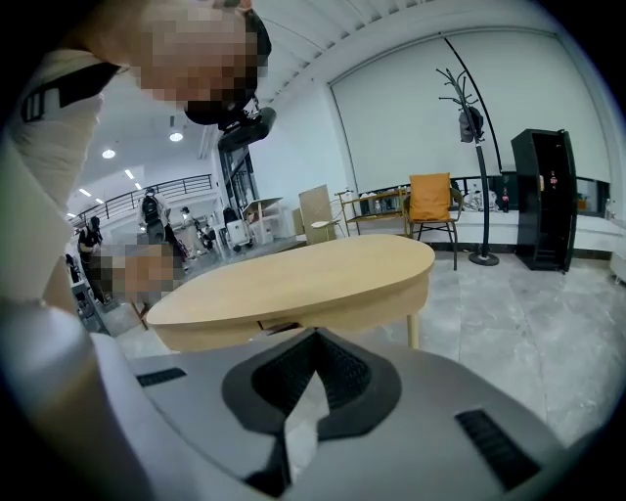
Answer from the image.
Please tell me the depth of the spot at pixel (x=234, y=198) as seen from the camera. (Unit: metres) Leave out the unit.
5.13
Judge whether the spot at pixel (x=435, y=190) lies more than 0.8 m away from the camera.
yes
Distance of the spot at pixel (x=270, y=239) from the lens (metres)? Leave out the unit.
2.67
